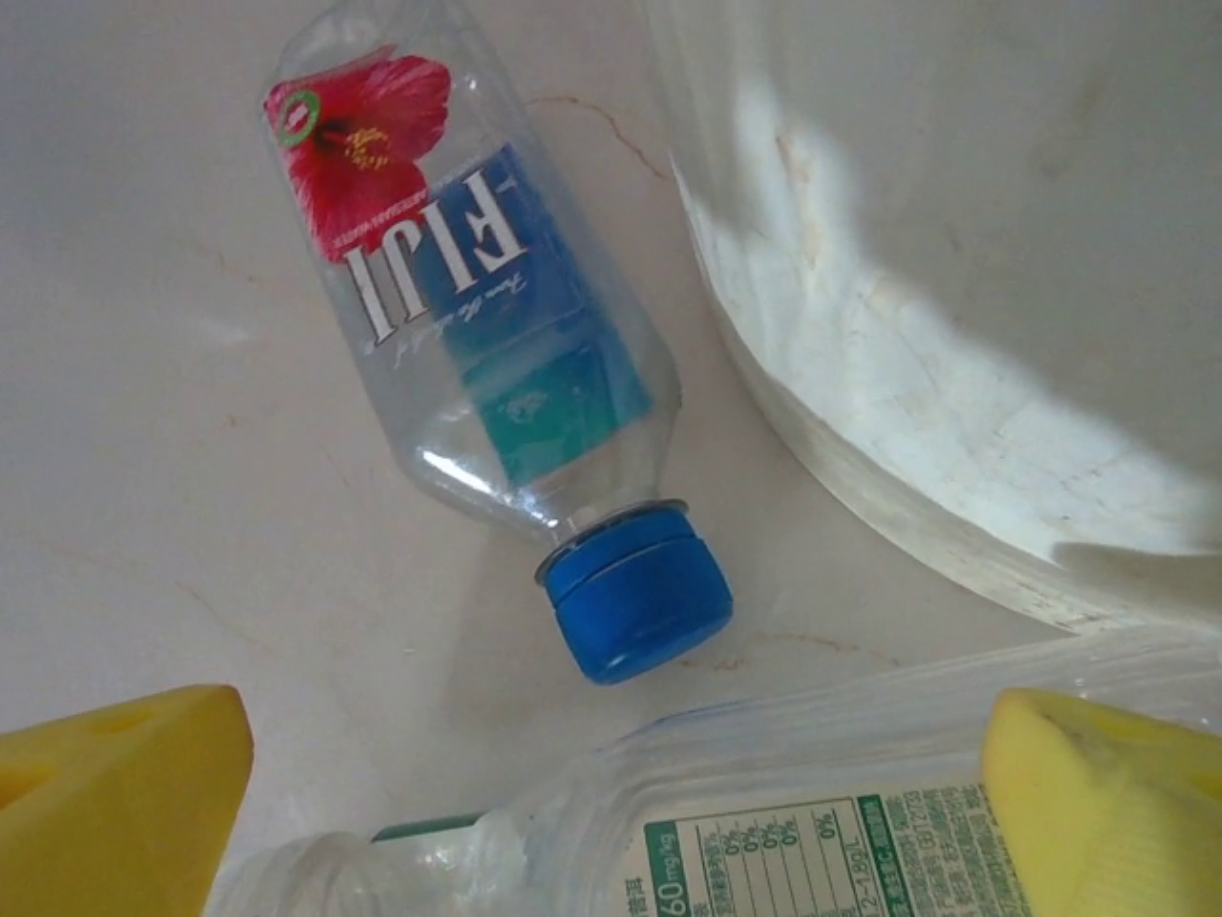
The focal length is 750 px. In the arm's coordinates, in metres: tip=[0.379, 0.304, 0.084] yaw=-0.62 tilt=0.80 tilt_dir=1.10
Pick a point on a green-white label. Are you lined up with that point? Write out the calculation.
Green-white label: pixel (905, 851)
Spot straight below the gripper: (665, 719)
Error right in the picture ~ 0.045 m
Error up in the picture ~ -0.023 m
Picture right, in the arm's axes = (cos(yaw), sin(yaw)) = (cos(-0.62), sin(-0.62)) = (0.814, -0.581)
Picture up, in the arm's axes = (-sin(yaw), cos(yaw)) = (0.581, 0.814)
Move = error right * picture right + error up * picture up = 0.045 * (0.814, -0.581) + (-0.023) * (0.581, 0.814) = (0.023, -0.045) m
New position = tip + move = (0.379, 0.304) + (0.023, -0.045) = (0.402, 0.259) m
Length of the move = sqrt(0.023**2 + (-0.045)**2) = 0.051 m
Lined up (within 0.02 m)? 0.051 >= 0.02, so no
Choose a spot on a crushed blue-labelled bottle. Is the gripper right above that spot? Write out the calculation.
Crushed blue-labelled bottle: pixel (516, 363)
Spot straight below the gripper: (665, 719)
Error right in the picture ~ -0.021 m
Error up in the picture ~ 0.059 m
Picture right, in the arm's axes = (cos(yaw), sin(yaw)) = (cos(-0.62), sin(-0.62)) = (0.814, -0.581)
Picture up, in the arm's axes = (-sin(yaw), cos(yaw)) = (0.581, 0.814)
Move = error right * picture right + error up * picture up = -0.021 * (0.814, -0.581) + 0.059 * (0.581, 0.814) = (0.017, 0.060) m
New position = tip + move = (0.379, 0.304) + (0.017, 0.060) = (0.396, 0.364) m
Length of the move = sqrt(0.017**2 + 0.060**2) = 0.062 m
Lined up (within 0.02 m)? 0.062 >= 0.02, so no
